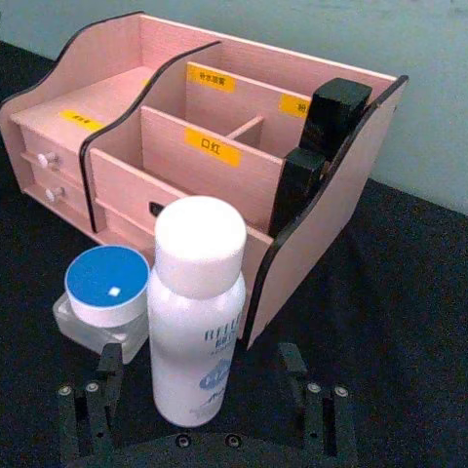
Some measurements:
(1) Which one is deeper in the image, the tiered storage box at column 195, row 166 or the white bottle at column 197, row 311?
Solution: tiered storage box
